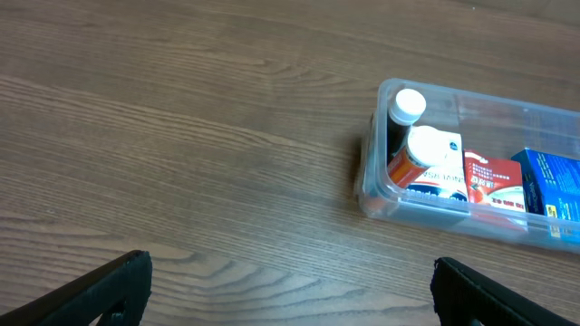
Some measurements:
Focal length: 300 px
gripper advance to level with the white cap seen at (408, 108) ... 197 millimeters
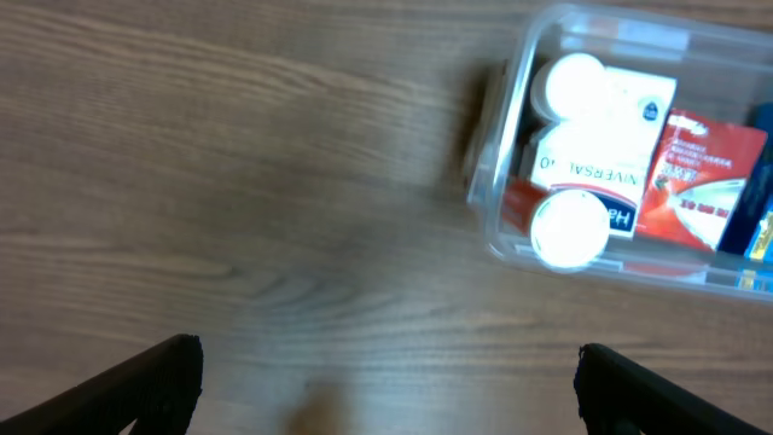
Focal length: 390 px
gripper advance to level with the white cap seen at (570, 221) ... 76 millimeters
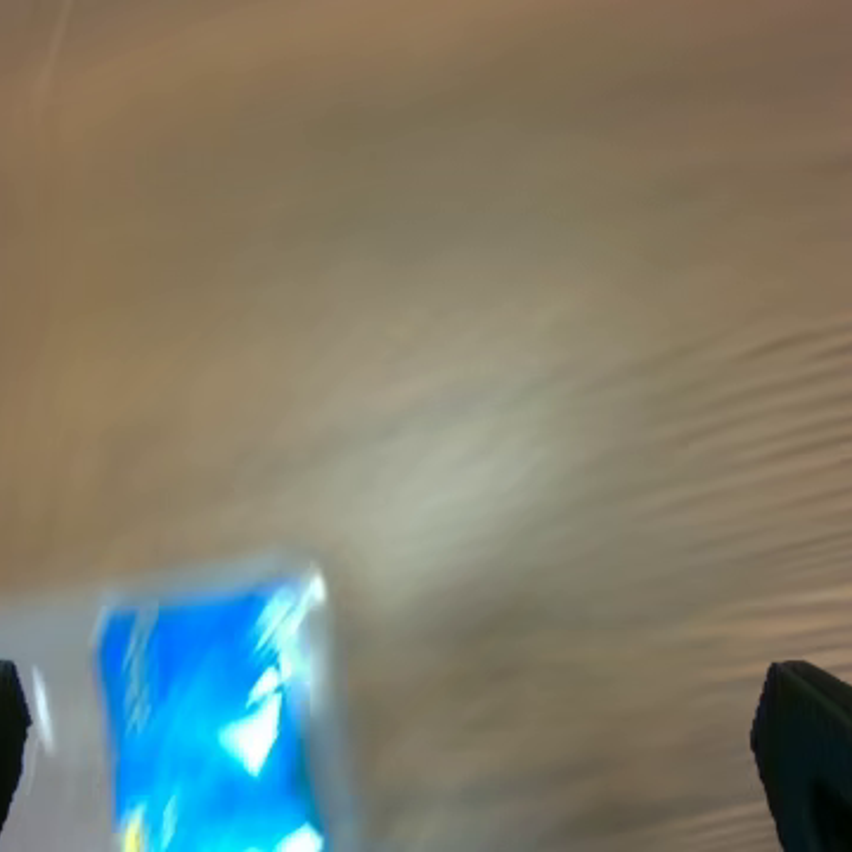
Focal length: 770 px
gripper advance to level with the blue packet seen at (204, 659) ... 182 millimeters
